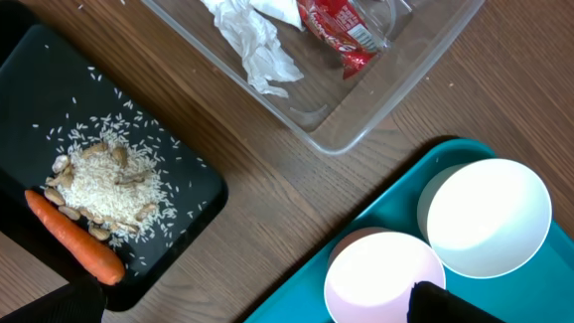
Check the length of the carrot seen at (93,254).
It measures roughly 13.3 centimeters.
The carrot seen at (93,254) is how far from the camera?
The carrot seen at (93,254) sits about 32.9 centimeters away.
